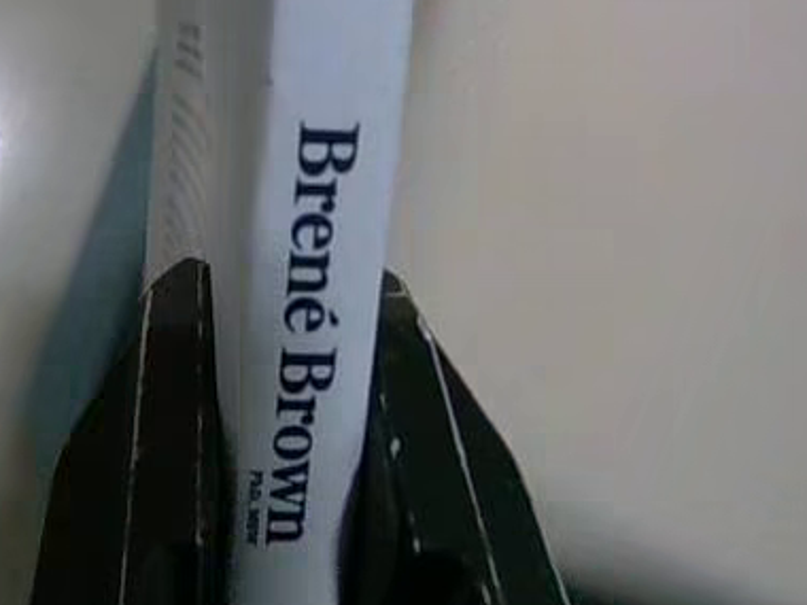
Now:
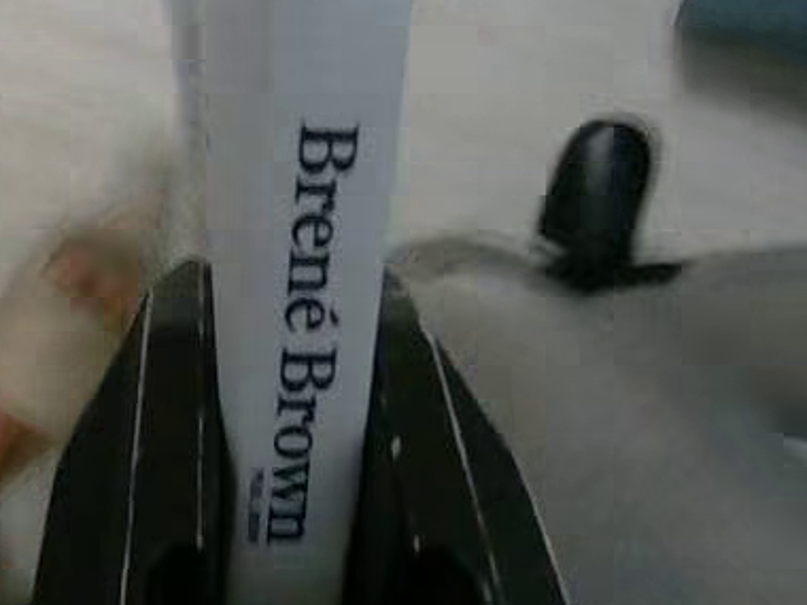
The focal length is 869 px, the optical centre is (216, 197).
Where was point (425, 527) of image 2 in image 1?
on the gripper
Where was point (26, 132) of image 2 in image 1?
out of view
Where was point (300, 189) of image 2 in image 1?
moved
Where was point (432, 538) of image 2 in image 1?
on the gripper
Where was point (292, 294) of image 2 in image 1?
moved
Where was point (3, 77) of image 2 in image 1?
out of view
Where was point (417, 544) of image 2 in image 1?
on the gripper
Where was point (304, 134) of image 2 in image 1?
moved
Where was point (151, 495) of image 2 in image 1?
on the gripper
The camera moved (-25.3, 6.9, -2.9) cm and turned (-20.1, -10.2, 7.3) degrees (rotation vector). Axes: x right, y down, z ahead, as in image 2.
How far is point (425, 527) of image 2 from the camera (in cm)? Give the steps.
Match in image 1: it moves with the camera, so can't triangulate
Estimated depth ≈ 6.4 cm
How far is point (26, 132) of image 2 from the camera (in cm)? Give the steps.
Match in image 1: out of view, so can't triangulate
Estimated depth ≈ 58.8 cm
